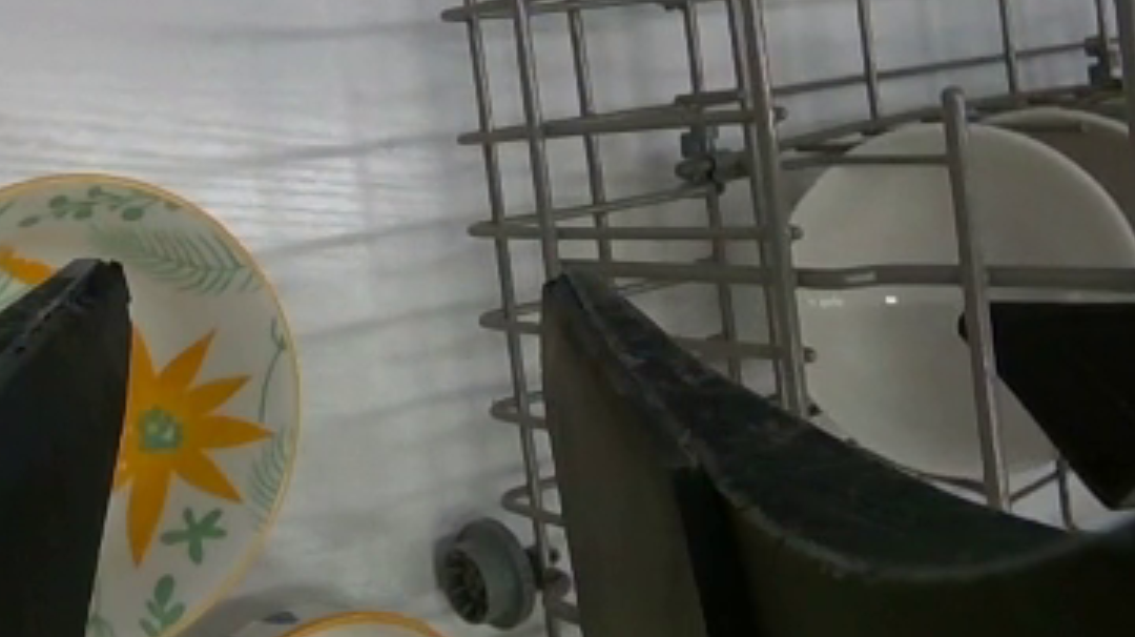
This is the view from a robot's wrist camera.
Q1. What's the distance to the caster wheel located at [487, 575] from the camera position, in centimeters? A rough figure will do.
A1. Looks like 40 centimeters.

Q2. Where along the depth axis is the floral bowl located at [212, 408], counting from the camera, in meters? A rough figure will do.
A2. I'd say 0.34 meters.

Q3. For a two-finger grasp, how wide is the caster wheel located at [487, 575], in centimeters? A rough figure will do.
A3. I'd say 3 centimeters.

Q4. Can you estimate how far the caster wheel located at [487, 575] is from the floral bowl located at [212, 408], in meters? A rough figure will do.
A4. 0.12 meters

